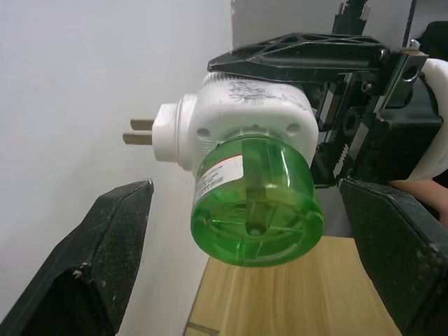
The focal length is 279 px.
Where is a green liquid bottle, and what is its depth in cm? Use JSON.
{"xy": [253, 203], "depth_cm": 8.1}
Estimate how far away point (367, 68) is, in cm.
10.8
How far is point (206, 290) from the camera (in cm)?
42.5
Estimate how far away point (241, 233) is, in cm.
9.1
